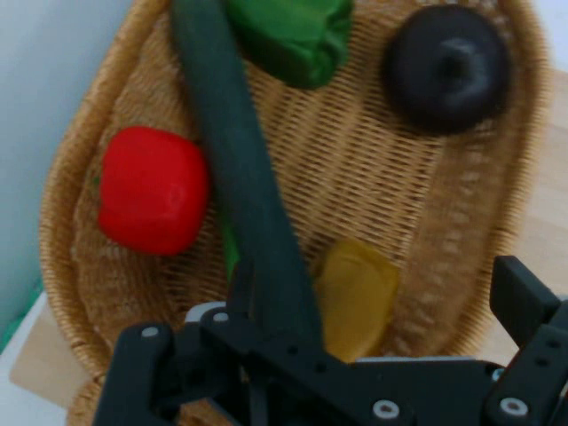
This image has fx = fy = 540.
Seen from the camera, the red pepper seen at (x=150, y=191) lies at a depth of 31.2 centimetres.
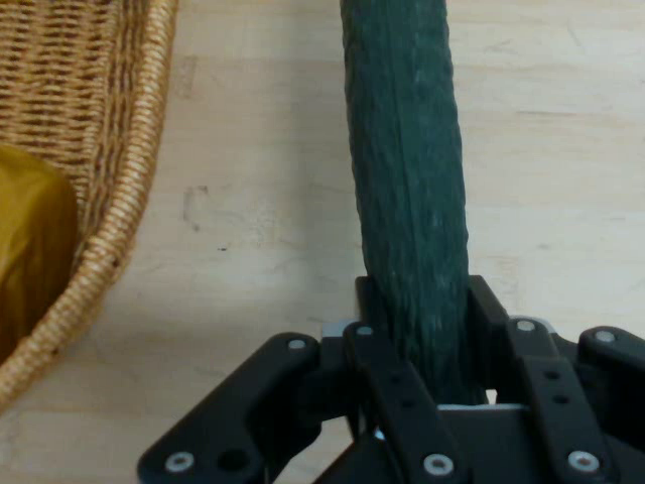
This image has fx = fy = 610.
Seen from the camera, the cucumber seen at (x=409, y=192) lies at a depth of 17.5 centimetres.
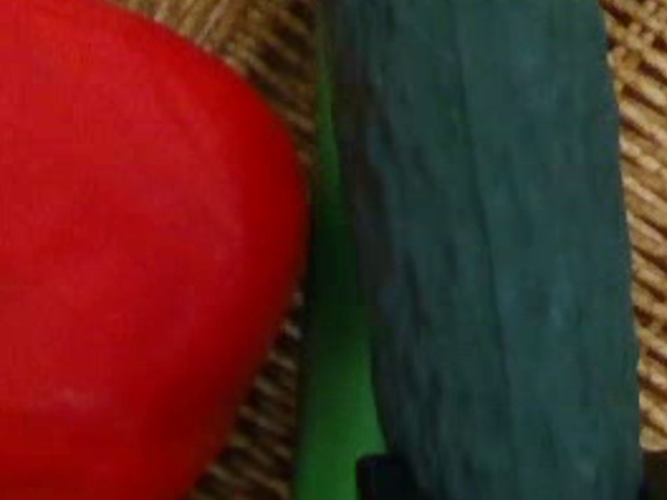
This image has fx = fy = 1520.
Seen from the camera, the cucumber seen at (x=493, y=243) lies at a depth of 17.6 centimetres.
